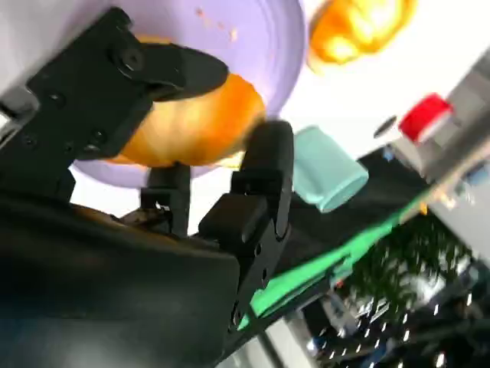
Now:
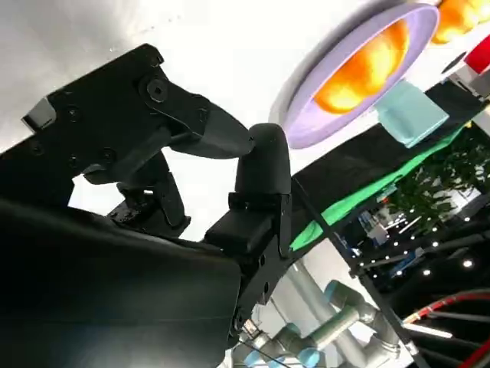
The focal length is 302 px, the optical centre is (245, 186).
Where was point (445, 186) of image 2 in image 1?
[410, 274]
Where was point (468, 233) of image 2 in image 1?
[438, 326]
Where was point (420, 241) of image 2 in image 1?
[390, 332]
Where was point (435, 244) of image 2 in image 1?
[405, 337]
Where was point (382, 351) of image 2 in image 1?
out of view
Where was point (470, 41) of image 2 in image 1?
[396, 104]
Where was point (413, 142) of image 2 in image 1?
[325, 202]
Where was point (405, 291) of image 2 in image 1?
out of view
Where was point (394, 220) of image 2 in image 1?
[364, 307]
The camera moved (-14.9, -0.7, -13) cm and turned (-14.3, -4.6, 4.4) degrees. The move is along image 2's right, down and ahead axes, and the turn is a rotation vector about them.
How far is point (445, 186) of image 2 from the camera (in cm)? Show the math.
Match in image 1: (410, 274)
Lens distortion: small
With the camera's turn undone = (410, 274) rotated by (14.3, 4.6, -4.4) degrees = (440, 185)
Disparity in x = 440 - 445 = -5 px, too small to triangulate
Depth ≈ 401.1 cm
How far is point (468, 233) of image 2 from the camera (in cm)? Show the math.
Match in image 1: (438, 326)
Lens distortion: small
With the camera's turn undone = (438, 326) rotated by (14.3, 4.6, -4.4) degrees = (465, 232)
Disparity in x = 465 - 468 = -3 px, too small to triangulate
Depth ≈ 451.4 cm
